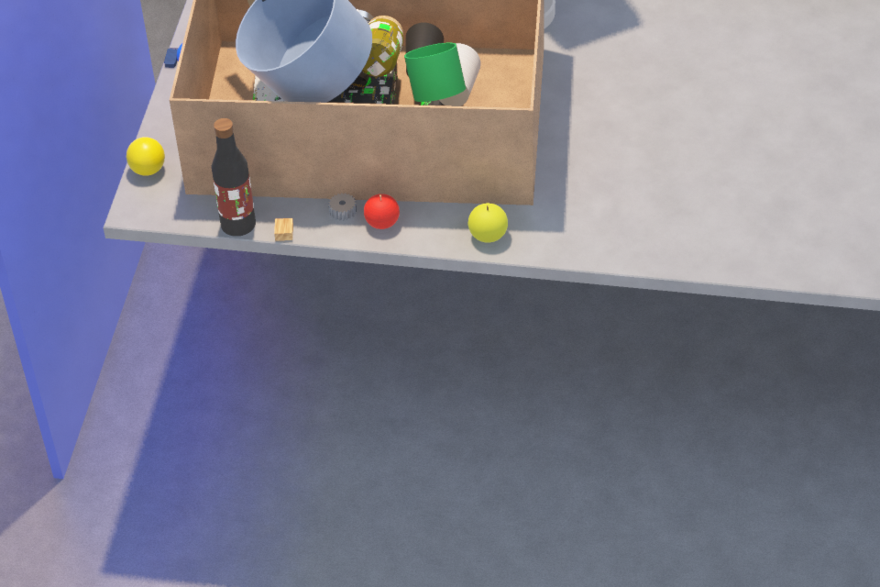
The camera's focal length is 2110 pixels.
[INFO] point-to-point distance the jar at pixel 384,46–the surface at 269,86: 21 centimeters
[INFO] viewer distance to the block at pixel 283,229: 355 centimeters
[INFO] depth of the jar at pixel 384,46: 356 centimeters
[INFO] distance camera to the bottle at pixel 232,182: 348 centimeters
[INFO] camera-to-plug at pixel 170,58 distance: 387 centimeters
[INFO] depth order the surface at 772,96 vs the surface at 489,277 - farther: the surface at 489,277
